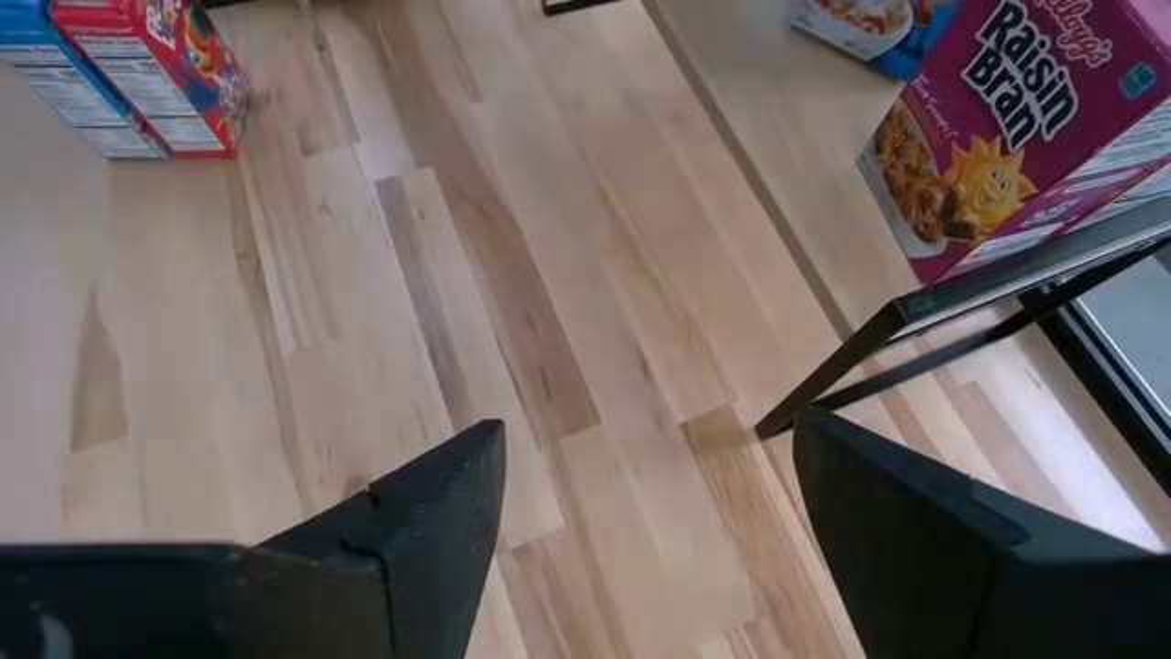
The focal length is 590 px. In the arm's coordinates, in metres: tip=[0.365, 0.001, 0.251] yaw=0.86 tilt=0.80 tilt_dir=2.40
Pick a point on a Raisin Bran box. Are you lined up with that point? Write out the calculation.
Raisin Bran box: pixel (1021, 130)
Spot straight below the gripper: (604, 553)
Gap right in the image ~ 0.127 m
Gap up in the image ~ 0.110 m
Image right, in the arm's axes = (cos(yaw), sin(yaw)) = (cos(0.86), sin(0.86)) = (0.652, 0.758)
Image up, in the arm's axes = (-sin(yaw), cos(yaw)) = (-0.758, 0.652)
Move = gap right * image right + gap up * image up = 0.127 * (0.652, 0.758) + 0.110 * (-0.758, 0.652) = (-0.001, 0.168) m
New position = tip + move = (0.365, 0.001) + (-0.001, 0.168) = (0.364, 0.169) m
Length of the move = sqrt((-0.001)**2 + 0.168**2) = 0.168 m
Lined up (within 0.02 m)? 0.168 >= 0.02, so no
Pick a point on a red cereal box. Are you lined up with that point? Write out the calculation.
Red cereal box: pixel (149, 39)
Spot straight below the gripper: (604, 553)
Gap right in the image ~ -0.275 m
Gap up in the image ~ 0.275 m
Image right, in the arm's axes = (cos(yaw), sin(yaw)) = (cos(0.86), sin(0.86)) = (0.652, 0.758)
Image up, in the arm's axes = (-sin(yaw), cos(yaw)) = (-0.758, 0.652)
Move = gap right * image right + gap up * image up = -0.275 * (0.652, 0.758) + 0.275 * (-0.758, 0.652) = (-0.388, -0.029) m
New position = tip + move = (0.365, 0.001) + (-0.388, -0.029) = (-0.023, -0.028) m
Length of the move = sqrt((-0.388)**2 + (-0.029)**2) = 0.389 m
Lined up (within 0.02 m)? 0.389 >= 0.02, so no
